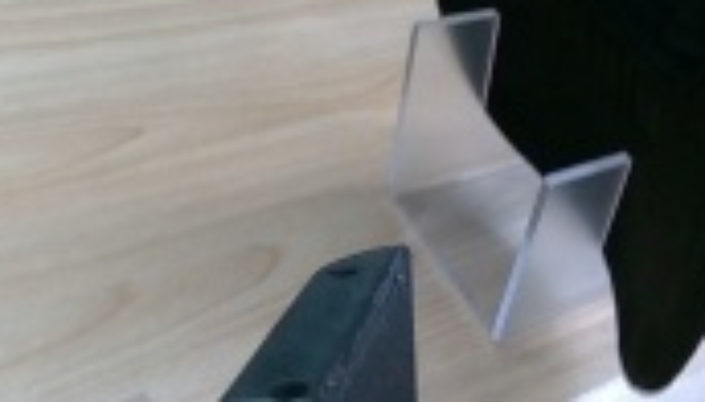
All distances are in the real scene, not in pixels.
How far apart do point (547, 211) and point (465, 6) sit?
0.273ft

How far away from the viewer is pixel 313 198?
0.294 m

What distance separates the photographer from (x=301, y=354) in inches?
3.19

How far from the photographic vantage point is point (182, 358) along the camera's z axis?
0.247 metres

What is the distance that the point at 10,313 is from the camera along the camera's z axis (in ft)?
0.833

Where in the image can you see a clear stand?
(506, 215)

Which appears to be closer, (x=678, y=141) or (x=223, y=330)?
(x=678, y=141)

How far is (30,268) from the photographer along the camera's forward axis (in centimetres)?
26.5

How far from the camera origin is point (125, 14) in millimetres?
352

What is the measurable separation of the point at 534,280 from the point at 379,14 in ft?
0.543

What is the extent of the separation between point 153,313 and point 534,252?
0.345ft

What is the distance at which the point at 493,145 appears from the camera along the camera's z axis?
30.1cm

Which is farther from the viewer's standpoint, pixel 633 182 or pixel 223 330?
pixel 223 330

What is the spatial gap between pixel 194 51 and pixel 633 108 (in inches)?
7.14

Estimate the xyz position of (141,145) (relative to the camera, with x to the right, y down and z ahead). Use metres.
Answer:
(-0.064, -0.017, 0.304)

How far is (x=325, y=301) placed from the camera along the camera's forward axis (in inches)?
3.58

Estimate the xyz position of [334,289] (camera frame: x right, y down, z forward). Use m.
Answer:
(-0.002, 0.009, 0.093)
